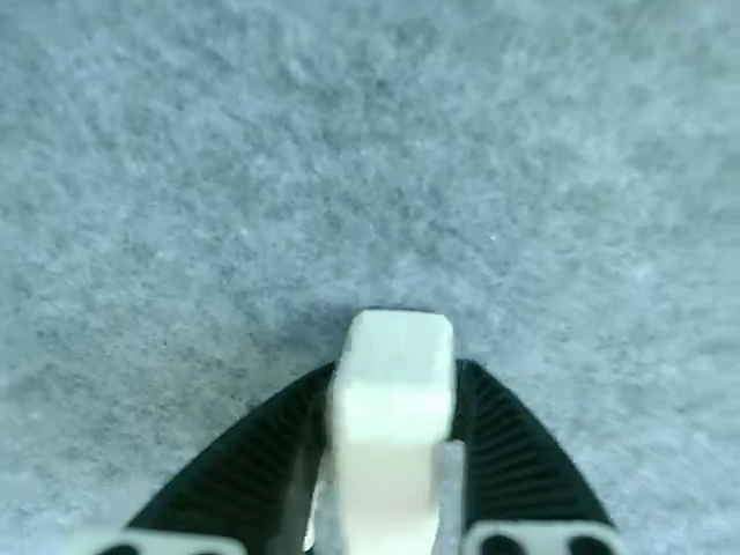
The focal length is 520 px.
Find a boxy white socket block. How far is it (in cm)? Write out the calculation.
Location: (391, 401)
Edges: (330, 432), (448, 432)
Apparent size = 448 - 330 = 118 px
True size ~ 2.5 cm
Depth = focal length * true size / apparent size = 520 * 2.5 / 118 = 11.0 cm
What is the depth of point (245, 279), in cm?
13.6
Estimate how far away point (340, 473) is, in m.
0.118
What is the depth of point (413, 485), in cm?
11.4
